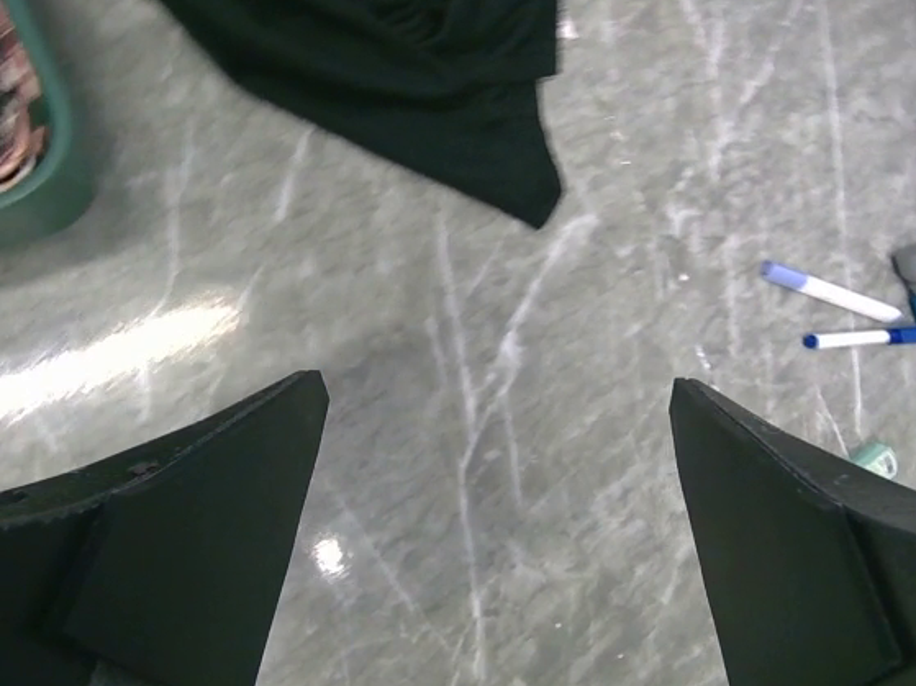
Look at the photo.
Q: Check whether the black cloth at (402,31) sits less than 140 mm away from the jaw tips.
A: nope
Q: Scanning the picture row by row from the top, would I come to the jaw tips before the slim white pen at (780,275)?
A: nope
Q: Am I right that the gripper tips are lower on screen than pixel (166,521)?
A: nope
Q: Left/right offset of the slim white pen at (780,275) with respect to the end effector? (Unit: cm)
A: right by 16.9 cm
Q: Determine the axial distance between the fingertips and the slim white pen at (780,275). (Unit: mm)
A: approx. 201 mm
